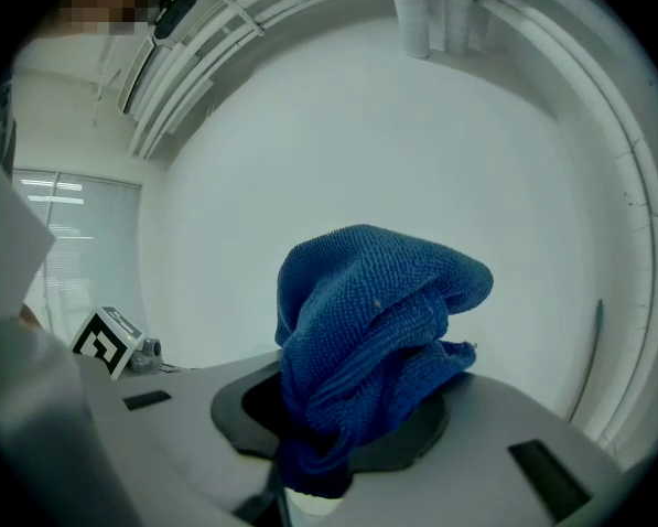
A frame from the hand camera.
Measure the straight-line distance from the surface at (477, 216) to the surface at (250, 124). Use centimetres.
123.5 centimetres
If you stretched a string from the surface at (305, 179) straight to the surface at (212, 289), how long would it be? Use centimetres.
84.4 centimetres
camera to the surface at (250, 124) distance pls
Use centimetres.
78.3 centimetres
